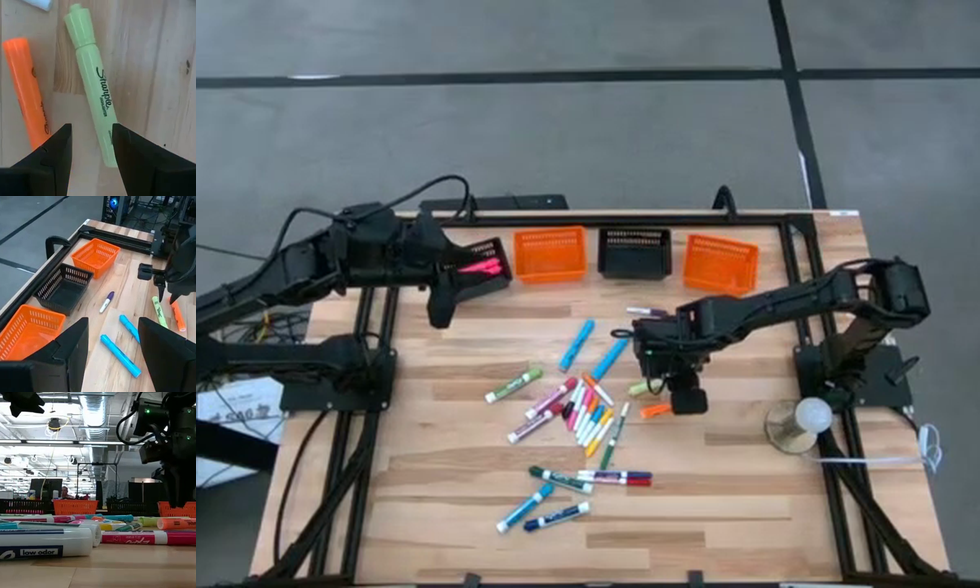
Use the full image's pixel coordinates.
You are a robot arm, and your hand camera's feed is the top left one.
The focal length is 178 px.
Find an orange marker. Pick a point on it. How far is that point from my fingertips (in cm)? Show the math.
Where the fingertips would meet: at (92, 129), depth ≈ 10.9 cm
Orange marker: at (25, 93), depth ≈ 13.0 cm
Ahead = object depth - fingertip depth = 13.0 - 10.9 = 2.1 cm
Right of the fingertips ≈ -4.7 cm
Down from the fingertips ≈ -2.2 cm
Total distance = √(ahead² + right² + down²) = √(2.1² + (-4.7)² + (-2.2)²) = 5.6 cm
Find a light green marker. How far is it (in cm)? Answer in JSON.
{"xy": [94, 93], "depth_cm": 12.9}
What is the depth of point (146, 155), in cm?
6.6
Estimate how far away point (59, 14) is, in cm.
13.3
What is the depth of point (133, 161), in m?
0.075
